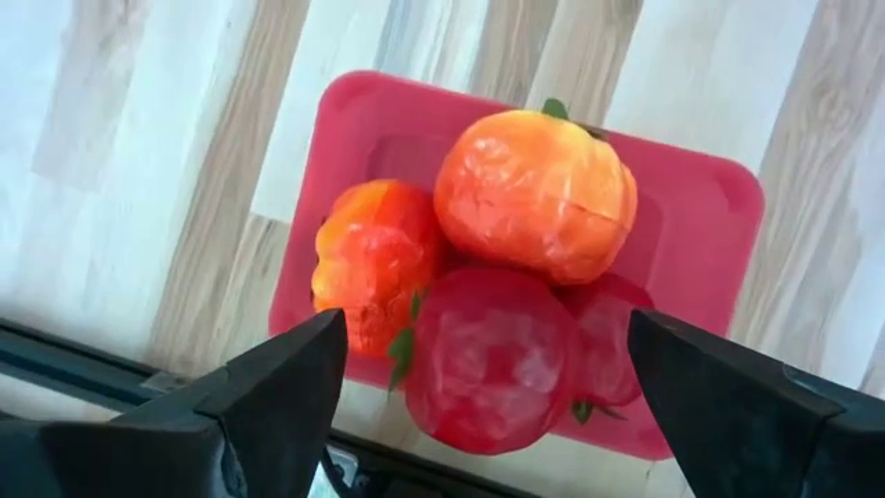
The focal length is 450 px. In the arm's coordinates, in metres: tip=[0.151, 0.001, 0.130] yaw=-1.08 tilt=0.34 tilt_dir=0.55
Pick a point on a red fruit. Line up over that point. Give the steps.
Red fruit: at (490, 379)
Going straight down, the gripper lands at: (482, 314)
Error right in the image ~ 0.003 m
Error up in the image ~ -0.018 m
Image right, in the arm's axes = (cos(yaw), sin(yaw)) = (cos(-1.08), sin(-1.08)) = (0.471, -0.882)
Image up, in the arm's axes = (-sin(yaw), cos(yaw)) = (0.882, 0.471)
Move = error right * image right + error up * image up = 0.003 * (0.471, -0.882) + (-0.018) * (0.882, 0.471) = (-0.014, -0.011) m
Target = tip + move = (0.151, 0.001) + (-0.014, -0.011) = (0.137, -0.010) m
Distance to move = sqrt((-0.014)**2 + (-0.011)**2) = 0.018 m
Lined up before the move (within 0.02 m)? 0.018 < 0.02, so yes
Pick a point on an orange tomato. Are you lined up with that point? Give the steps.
Orange tomato: at (535, 184)
Going straight down, the gripper lands at: (482, 314)
Error right in the image ~ 0.020 m
Error up in the image ~ 0.042 m
Image right, in the arm's axes = (cos(yaw), sin(yaw)) = (cos(-1.08), sin(-1.08)) = (0.471, -0.882)
Image up, in the arm's axes = (-sin(yaw), cos(yaw)) = (0.882, 0.471)
Move = error right * image right + error up * image up = 0.020 * (0.471, -0.882) + 0.042 * (0.882, 0.471) = (0.046, 0.002) m
Target = tip + move = (0.151, 0.001) + (0.046, 0.002) = (0.197, 0.003) m
Distance to move = sqrt(0.046**2 + 0.002**2) = 0.046 m
Lined up (within 0.02 m)? 0.046 >= 0.02, so no
